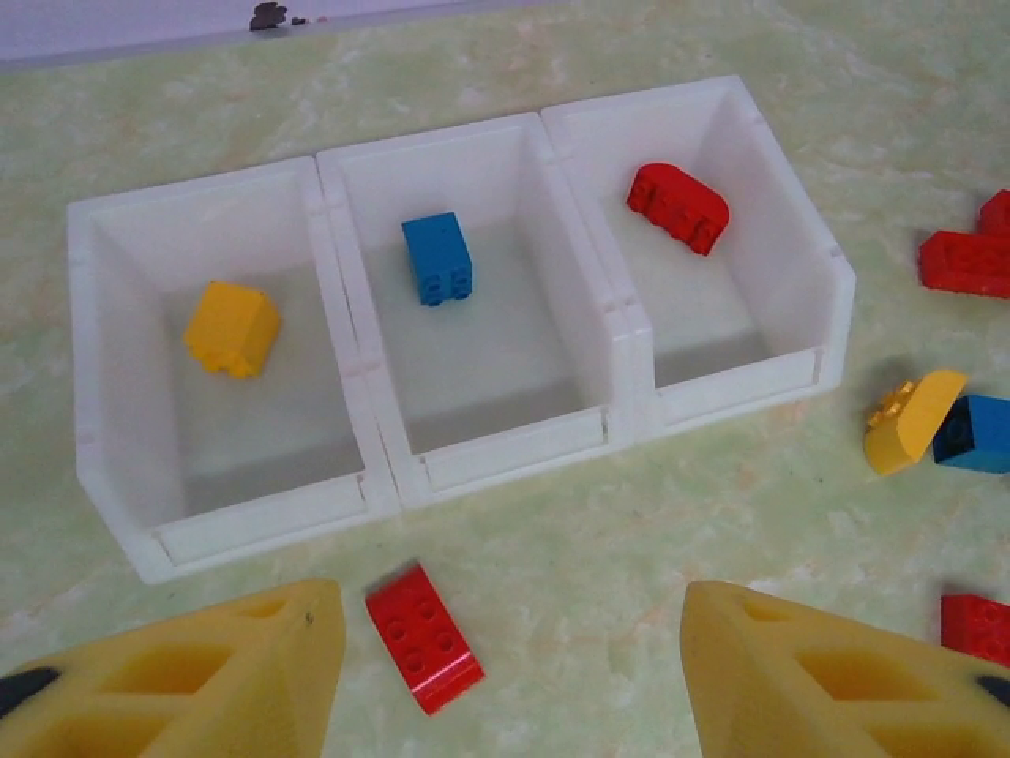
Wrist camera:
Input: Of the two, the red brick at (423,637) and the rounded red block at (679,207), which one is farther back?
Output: the rounded red block
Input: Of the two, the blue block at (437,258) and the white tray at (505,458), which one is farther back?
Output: the blue block
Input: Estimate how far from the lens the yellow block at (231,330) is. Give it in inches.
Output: roughly 12.8 inches
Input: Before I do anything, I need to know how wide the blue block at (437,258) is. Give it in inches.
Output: roughly 1.3 inches
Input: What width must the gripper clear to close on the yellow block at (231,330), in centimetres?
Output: roughly 4.3 centimetres
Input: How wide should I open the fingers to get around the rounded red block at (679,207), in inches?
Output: roughly 1.4 inches
